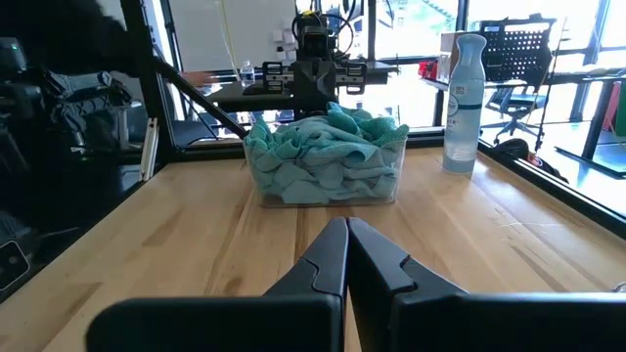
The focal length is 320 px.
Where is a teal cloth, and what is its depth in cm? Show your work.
Pixel: (329, 156)
Edges: (248, 161), (403, 145)
Apparent size = sqrt((403 - 248)**2 + (161 - 145)**2) = 156 px
True size ~ 23.9 cm
Depth = focal length * true size / apparent size = 320 * 23.9 / 156 = 49.0 cm
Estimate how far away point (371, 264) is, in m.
0.07
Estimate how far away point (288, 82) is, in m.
0.56
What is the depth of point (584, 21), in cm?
357.5
